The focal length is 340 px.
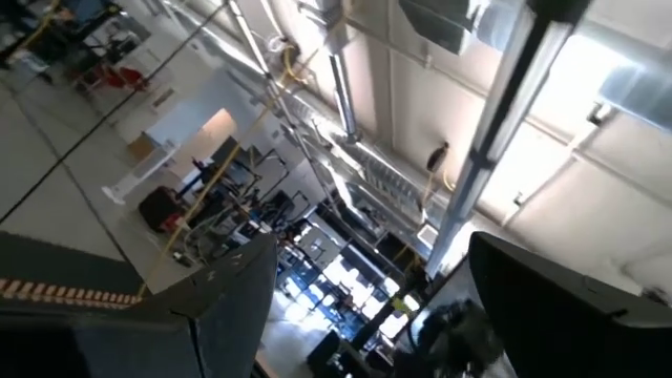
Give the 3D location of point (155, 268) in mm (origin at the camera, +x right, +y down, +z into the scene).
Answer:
(-1663, 691, 3075)

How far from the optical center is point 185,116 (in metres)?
4.934

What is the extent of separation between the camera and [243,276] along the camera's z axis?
80 mm

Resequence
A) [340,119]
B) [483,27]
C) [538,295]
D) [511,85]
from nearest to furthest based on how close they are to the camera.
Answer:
[538,295] → [511,85] → [483,27] → [340,119]

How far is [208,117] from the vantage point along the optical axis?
5016mm

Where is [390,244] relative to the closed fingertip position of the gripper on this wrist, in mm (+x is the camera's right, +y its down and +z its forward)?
(776, 773, 5102)

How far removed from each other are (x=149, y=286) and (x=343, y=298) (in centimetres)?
271.6

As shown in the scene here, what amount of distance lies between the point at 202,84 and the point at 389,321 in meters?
4.845

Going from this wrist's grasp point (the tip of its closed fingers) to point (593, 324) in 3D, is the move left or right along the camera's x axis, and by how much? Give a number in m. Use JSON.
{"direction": "right", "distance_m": 0.035}

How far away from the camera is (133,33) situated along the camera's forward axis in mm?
4775

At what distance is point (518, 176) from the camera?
11.064 feet

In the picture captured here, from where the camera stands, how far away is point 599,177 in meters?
2.700

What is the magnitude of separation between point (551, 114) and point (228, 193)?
4.055 metres

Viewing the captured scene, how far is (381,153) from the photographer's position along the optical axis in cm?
482.3

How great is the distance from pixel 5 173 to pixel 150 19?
3.391 m

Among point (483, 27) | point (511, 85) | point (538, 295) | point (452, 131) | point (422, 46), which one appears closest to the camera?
point (538, 295)

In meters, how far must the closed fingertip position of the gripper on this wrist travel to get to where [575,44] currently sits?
2.144

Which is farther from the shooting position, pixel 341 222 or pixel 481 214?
pixel 341 222

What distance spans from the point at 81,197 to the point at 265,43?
2.903 metres

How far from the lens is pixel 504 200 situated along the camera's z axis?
3805 mm

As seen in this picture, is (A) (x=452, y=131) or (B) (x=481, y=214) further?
(B) (x=481, y=214)

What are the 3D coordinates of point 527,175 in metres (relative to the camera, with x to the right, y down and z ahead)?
(1.824, -0.159, 3.264)

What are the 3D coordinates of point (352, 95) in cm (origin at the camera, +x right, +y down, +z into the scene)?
(17.9, -128.4, 448.6)

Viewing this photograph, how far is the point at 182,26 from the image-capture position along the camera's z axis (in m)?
5.125

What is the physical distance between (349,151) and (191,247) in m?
2.573

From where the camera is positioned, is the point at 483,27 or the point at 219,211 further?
the point at 219,211

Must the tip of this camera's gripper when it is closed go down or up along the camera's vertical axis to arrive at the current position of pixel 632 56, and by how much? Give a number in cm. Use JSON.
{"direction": "up", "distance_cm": 66.1}
